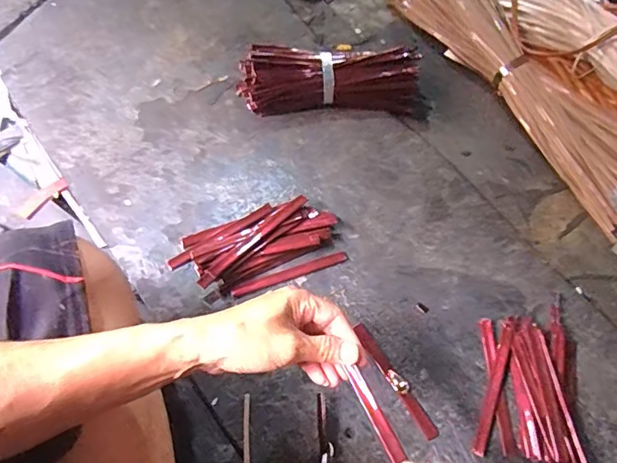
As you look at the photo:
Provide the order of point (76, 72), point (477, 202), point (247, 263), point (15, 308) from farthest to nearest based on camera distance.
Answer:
1. point (76, 72)
2. point (477, 202)
3. point (247, 263)
4. point (15, 308)

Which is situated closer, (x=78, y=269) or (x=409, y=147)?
(x=78, y=269)

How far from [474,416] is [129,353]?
14.55 inches

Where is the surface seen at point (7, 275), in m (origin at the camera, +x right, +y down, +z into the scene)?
(-0.226, 0.033, 0.365)

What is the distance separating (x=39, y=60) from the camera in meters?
0.710

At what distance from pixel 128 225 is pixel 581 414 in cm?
56.4

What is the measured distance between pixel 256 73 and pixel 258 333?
40.5cm

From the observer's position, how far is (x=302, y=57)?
2.175ft

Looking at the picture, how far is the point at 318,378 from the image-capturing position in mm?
421

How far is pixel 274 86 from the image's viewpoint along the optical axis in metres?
0.666

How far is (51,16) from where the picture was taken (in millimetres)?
745

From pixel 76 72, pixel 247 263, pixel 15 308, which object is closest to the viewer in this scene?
pixel 15 308

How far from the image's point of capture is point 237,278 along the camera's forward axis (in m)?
0.577

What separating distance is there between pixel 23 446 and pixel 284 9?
0.677 meters

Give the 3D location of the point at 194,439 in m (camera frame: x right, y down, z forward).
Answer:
(-0.122, 0.223, 0.521)

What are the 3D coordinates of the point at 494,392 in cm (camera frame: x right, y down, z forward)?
(20.1, 17.4, 52.7)

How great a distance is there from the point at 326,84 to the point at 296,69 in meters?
0.047

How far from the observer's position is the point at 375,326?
1.870ft

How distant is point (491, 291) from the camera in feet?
1.919

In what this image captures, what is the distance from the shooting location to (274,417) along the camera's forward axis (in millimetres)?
519

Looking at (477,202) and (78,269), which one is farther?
(477,202)

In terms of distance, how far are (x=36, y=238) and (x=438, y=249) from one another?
17.32 inches

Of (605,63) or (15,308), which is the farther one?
(605,63)
